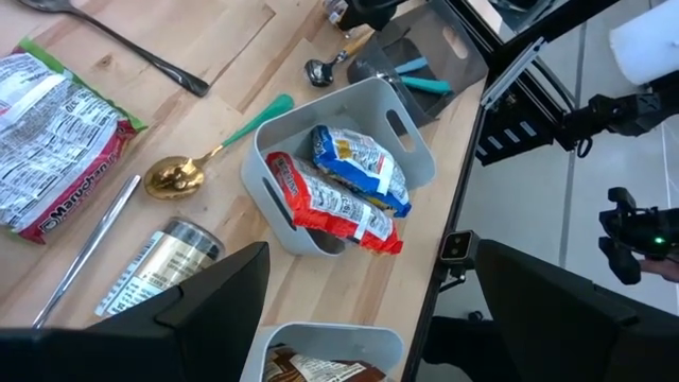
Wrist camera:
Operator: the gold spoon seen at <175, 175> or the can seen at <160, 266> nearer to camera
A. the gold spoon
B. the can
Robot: B
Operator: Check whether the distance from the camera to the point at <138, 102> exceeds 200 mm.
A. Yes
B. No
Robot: A
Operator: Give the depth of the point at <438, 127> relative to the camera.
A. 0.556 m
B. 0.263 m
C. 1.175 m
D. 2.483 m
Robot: A
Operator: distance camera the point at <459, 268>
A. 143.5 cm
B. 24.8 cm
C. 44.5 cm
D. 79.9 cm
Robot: C
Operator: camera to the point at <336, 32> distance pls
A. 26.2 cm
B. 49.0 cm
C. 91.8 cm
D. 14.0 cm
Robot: B
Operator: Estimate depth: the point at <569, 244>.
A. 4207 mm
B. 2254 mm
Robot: B
